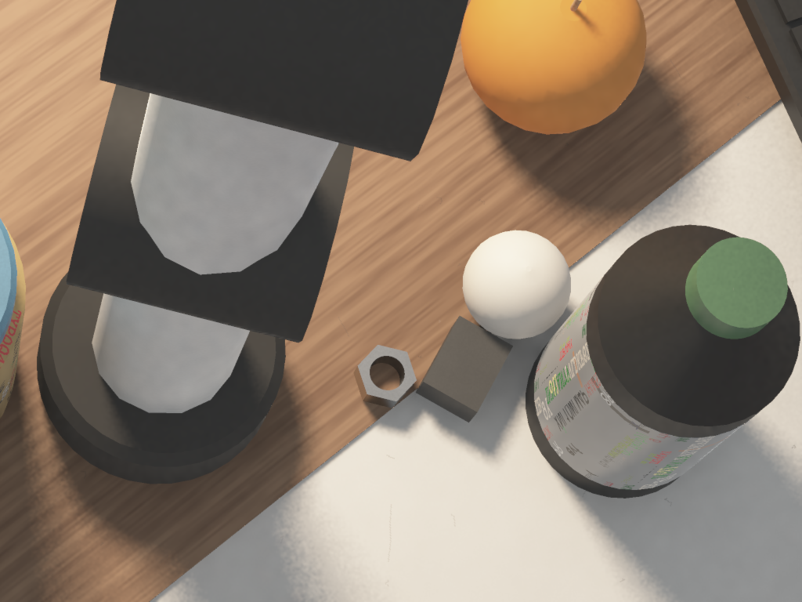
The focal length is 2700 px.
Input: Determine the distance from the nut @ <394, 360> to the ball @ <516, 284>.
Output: 5.5 cm
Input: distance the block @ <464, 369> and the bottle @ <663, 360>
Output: 12.0 cm
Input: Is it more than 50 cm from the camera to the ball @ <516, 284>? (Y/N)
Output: Y
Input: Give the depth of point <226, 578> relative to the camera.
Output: 96.2 cm
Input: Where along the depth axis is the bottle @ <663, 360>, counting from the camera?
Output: 87.9 cm
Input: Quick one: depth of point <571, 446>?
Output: 96.5 cm
